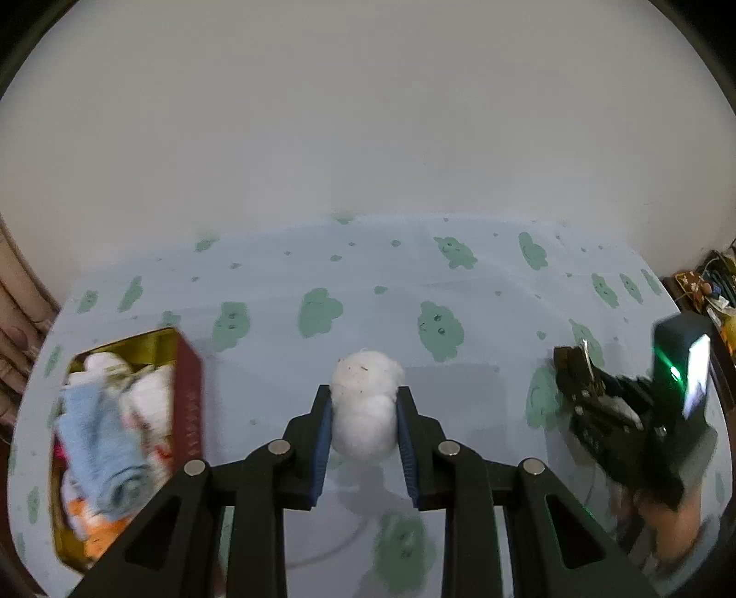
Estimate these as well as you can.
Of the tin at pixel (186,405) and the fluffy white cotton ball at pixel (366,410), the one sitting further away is the tin.
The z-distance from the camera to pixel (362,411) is eleven centimetres.
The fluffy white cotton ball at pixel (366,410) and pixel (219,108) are thirty-five centimetres apart.
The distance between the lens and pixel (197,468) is six centimetres.
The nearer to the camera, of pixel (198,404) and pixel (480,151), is pixel (198,404).
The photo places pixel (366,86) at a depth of twenty-four centimetres.
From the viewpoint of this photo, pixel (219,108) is twenty-three centimetres away.
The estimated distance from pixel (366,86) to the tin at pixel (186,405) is thirty-six centimetres.
